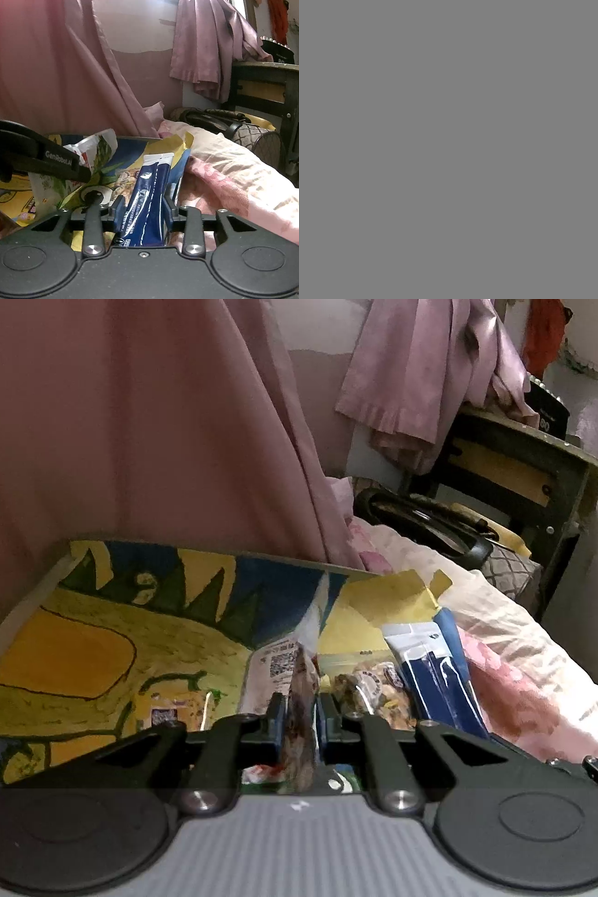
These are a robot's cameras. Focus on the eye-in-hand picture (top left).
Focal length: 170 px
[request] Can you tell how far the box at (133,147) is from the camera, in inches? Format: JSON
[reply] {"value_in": 13.0}
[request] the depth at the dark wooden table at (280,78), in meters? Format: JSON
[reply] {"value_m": 0.403}
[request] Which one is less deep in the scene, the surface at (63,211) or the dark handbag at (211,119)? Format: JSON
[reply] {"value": "surface at (63,211)"}
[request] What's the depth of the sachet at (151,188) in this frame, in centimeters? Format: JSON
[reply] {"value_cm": 14.6}
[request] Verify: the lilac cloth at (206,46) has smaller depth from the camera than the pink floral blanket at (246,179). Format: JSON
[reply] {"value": false}
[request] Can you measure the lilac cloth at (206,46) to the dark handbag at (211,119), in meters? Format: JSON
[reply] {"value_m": 0.287}
